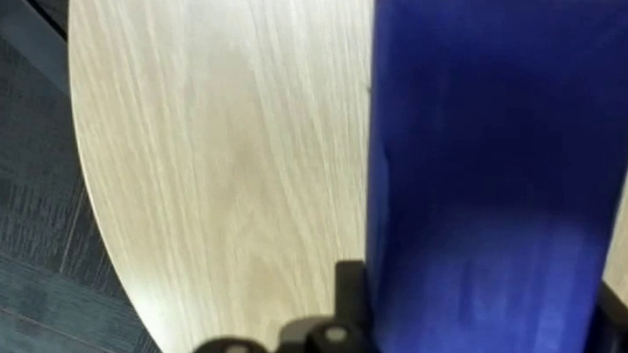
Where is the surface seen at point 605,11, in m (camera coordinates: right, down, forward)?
(0.051, -0.029, 0.113)

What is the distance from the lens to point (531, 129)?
122mm

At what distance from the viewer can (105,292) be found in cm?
159.6

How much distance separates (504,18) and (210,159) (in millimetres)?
294

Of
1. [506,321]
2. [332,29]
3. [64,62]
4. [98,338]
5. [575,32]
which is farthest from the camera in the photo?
[98,338]

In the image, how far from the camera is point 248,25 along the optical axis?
0.34m

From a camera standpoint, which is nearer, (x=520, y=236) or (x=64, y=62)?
(x=520, y=236)

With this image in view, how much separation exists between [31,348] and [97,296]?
0.33 metres

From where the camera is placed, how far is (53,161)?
1.38 meters

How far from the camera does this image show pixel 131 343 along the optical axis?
169.8cm

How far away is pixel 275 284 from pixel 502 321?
316mm

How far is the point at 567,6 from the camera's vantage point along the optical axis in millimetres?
113

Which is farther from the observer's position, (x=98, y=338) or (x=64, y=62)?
(x=98, y=338)

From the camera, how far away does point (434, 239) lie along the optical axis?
0.432 feet

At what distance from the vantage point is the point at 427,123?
0.12 metres

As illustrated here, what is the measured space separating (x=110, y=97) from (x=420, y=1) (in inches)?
11.61

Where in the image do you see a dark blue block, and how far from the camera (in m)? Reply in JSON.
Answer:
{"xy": [513, 133], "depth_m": 0.122}

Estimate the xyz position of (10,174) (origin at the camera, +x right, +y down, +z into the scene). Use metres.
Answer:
(-0.648, -0.001, 1.415)
